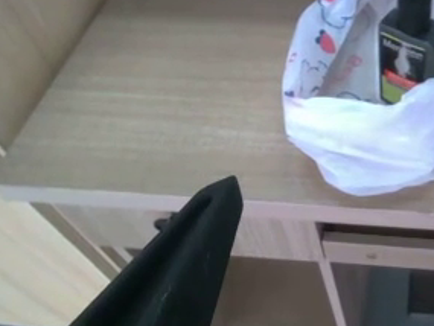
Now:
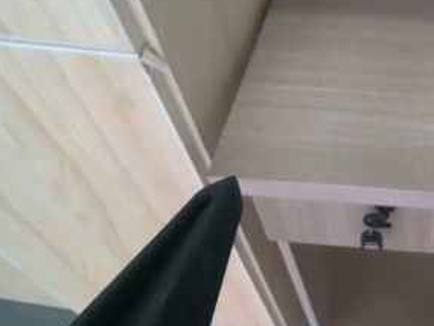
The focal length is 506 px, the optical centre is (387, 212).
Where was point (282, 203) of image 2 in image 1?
[85, 210]
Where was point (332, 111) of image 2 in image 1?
[129, 117]
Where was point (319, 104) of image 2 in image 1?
[118, 110]
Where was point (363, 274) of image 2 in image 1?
[263, 276]
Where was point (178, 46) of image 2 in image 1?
out of view
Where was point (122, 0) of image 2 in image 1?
out of view
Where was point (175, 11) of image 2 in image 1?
out of view
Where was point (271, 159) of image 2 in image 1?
[54, 166]
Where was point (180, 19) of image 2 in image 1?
out of view
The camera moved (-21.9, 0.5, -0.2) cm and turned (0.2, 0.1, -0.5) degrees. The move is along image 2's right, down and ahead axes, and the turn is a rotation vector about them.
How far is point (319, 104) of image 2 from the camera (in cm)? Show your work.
Same point in image 1: (118, 110)
Lens distortion: small
Corrected for the turn = (118, 110) rotated by (-0.2, -0.1, 0.5) degrees = (118, 109)
Disparity in x = 118 - 319 = -201 px
Pixels from centre = 118 - 387 = -269 px
Depth = (focal length × move right - pixels from centre × move ahead) / disparity = (506 × (-21.9) - (-269) × (-0.2)) / (-201) = (-11081.4 - 53.8) / (-201) = -11135.2 / (-201) = 55.4 cm
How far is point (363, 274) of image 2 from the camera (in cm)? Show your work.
Same point in image 1: (263, 276)
Lens distortion: small
Corrected for the turn = (263, 276) rotated by (-0.2, -0.1, 0.5) degrees = (261, 277)
Disparity in x = 261 - 363 = -102 px
Pixels from centre = 261 - 387 = -126 px
Depth = (focal length × move right - pixels from centre × move ahead) / disparity = (506 × (-21.9) - (-126) × (-0.2)) / (-102) = (-11081.4 - 25.2) / (-102) = -11106.6 / (-102) = 108.9 cm
